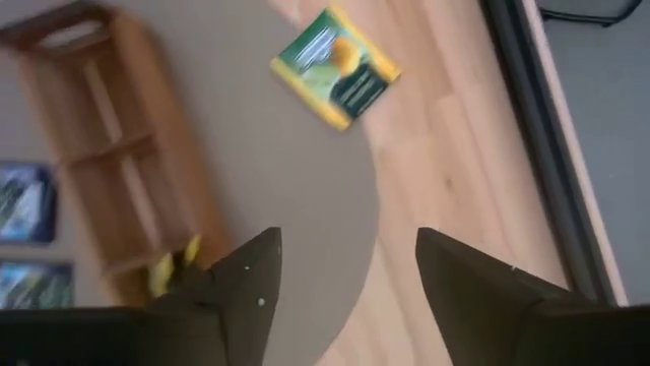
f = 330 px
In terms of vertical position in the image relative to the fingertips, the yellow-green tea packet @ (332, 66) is further up.
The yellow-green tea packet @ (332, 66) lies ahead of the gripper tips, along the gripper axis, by 6.5 in.
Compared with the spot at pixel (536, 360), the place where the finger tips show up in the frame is higher.
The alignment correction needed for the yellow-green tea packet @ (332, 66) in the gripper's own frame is 0.2 in left and 2.0 in up.
